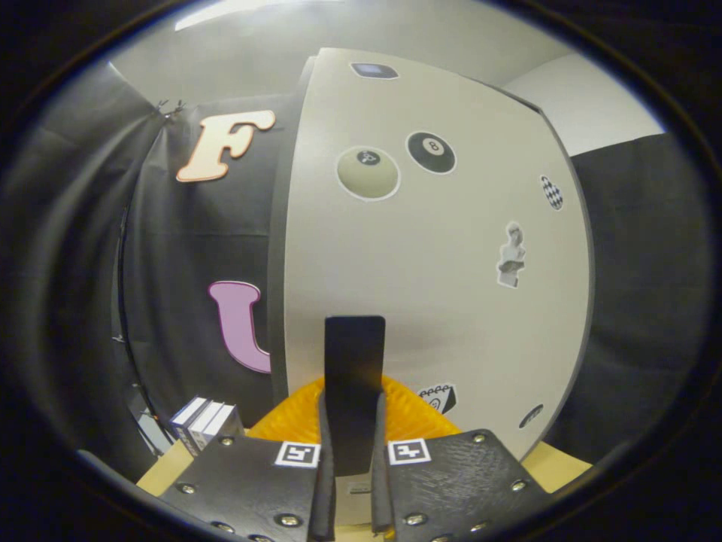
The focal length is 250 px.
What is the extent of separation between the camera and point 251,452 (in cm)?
5.8

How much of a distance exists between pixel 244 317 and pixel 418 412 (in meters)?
0.60

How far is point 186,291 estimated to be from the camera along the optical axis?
0.57m

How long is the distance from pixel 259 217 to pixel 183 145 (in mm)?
471

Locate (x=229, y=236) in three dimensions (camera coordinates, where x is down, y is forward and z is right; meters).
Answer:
(-0.111, 0.601, -0.359)

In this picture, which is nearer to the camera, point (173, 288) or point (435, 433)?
point (435, 433)

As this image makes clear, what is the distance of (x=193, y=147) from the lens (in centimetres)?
57.9

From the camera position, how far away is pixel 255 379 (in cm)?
59.1

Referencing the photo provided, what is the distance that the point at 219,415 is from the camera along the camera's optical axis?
0.39 metres

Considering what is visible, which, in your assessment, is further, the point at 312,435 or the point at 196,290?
the point at 196,290

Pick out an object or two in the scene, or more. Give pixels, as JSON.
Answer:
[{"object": "cabinet door", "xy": [441, 301]}]

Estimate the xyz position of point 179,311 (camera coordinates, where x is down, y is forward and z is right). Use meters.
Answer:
(0.127, 0.560, -0.522)

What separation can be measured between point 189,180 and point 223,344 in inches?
22.85

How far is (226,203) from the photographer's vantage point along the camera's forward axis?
1.975 feet

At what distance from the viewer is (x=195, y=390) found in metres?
0.55

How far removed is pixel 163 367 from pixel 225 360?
0.779 feet

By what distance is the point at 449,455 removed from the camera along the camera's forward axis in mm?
58
